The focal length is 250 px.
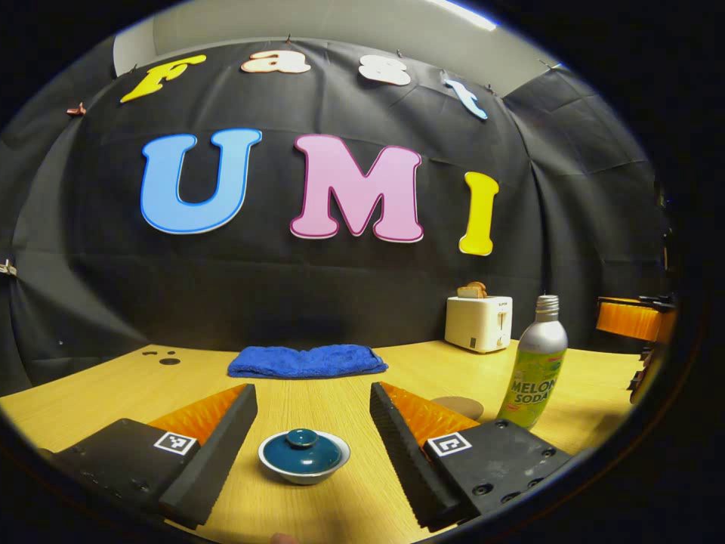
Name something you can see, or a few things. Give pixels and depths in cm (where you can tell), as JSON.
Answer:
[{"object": "pale wooden worktop", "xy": [96, 385]}, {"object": "small lidded teal teacup", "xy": [303, 455], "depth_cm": 14.1}]

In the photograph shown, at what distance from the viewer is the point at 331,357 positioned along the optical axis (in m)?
0.543

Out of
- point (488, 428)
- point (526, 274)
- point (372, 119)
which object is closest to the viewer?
point (488, 428)

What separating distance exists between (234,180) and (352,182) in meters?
0.322

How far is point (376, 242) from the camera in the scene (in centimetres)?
67.6

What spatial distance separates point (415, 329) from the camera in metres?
0.747

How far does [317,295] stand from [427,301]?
0.349m

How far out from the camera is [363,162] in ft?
2.155

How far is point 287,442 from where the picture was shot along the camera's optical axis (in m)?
0.153

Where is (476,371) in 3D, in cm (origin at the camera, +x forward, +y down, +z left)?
(46.5, 24.6, -26.7)

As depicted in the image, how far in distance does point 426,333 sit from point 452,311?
0.119m

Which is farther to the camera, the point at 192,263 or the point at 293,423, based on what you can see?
the point at 192,263

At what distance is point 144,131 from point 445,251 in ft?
3.602

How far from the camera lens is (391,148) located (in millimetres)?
679

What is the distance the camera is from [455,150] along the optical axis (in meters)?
0.751

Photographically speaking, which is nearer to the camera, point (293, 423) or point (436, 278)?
point (293, 423)

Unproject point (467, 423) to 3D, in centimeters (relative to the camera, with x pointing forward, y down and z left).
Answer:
(8.9, 8.1, -5.6)

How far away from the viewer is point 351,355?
548 millimetres
